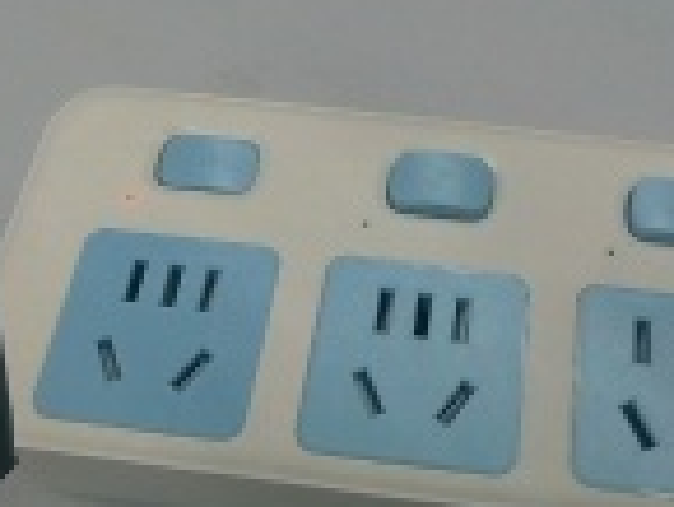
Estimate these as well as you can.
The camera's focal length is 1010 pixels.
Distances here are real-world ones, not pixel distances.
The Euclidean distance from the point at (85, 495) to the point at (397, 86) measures 11 cm.
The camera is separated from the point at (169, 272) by 17 cm.
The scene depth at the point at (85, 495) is 18 cm.
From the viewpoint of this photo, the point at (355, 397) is 16 cm away.
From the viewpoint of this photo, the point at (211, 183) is 18 cm away.
